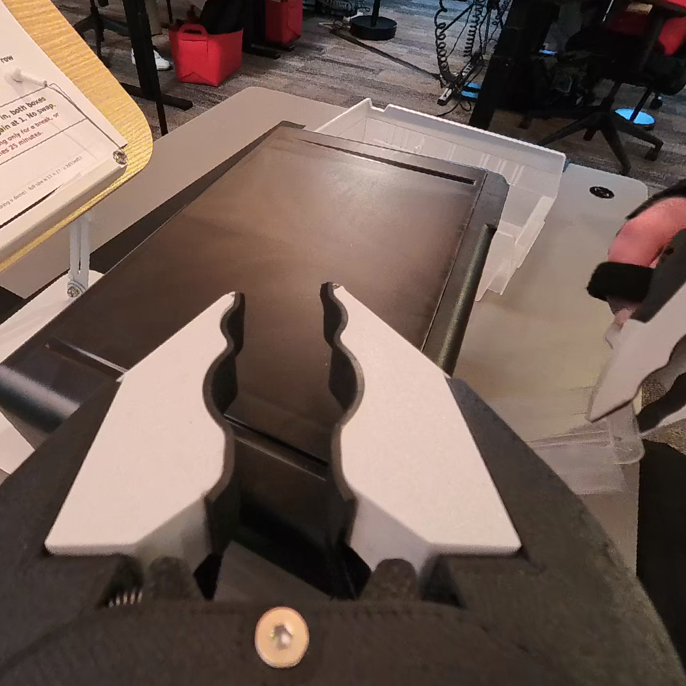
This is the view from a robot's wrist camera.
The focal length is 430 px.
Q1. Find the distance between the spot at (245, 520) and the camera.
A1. 13.6 centimetres

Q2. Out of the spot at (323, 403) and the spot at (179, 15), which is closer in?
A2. The spot at (323, 403)

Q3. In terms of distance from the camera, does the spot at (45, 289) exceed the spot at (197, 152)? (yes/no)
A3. No

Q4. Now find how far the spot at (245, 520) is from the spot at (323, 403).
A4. 4.8 centimetres

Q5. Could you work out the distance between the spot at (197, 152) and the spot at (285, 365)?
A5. 66.3 centimetres

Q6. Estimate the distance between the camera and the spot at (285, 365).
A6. 16.6 centimetres

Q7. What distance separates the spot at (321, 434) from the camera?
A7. 15.0 centimetres

